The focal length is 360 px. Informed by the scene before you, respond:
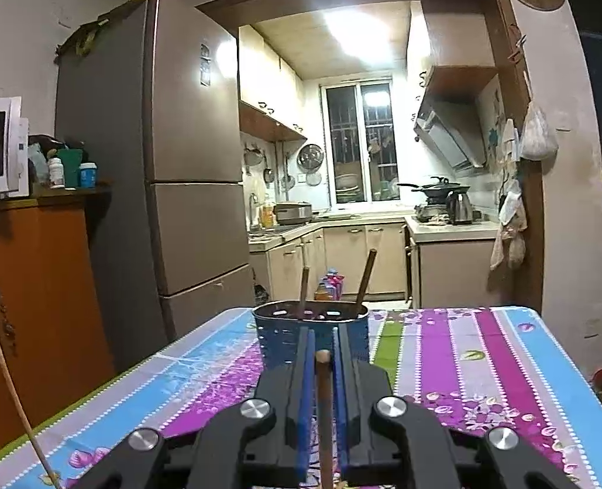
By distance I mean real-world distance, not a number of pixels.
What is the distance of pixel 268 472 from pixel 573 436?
42.6 centimetres

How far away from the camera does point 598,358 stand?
4.318ft

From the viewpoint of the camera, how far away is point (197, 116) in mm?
1219

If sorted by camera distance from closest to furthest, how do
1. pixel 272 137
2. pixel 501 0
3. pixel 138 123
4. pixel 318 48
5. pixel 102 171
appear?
pixel 138 123 < pixel 102 171 < pixel 501 0 < pixel 318 48 < pixel 272 137

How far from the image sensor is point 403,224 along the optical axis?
3.174 m

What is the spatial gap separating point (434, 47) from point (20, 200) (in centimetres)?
194.5

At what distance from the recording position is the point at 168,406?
487mm

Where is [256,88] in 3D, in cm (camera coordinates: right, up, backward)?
(-32.3, 109.1, -234.2)

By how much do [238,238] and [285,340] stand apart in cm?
109.6

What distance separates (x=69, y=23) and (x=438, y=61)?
186.5cm

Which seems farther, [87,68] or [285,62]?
[285,62]

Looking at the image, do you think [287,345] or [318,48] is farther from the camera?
[318,48]

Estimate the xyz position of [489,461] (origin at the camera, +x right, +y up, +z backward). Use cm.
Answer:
(3.9, -4.5, -5.7)

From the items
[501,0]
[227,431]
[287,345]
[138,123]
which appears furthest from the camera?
[501,0]

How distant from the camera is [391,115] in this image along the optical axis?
360.9cm

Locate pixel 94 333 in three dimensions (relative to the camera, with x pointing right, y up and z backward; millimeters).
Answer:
(-690, -288, -1025)

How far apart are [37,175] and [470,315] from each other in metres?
1.246

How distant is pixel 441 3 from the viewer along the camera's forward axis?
5.072 feet

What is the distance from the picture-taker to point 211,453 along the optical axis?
0.208ft

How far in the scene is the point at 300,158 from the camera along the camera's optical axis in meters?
3.762

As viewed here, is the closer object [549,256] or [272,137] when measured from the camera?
[549,256]

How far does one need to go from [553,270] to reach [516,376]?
1.210 metres

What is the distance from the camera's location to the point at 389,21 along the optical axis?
231.5 cm
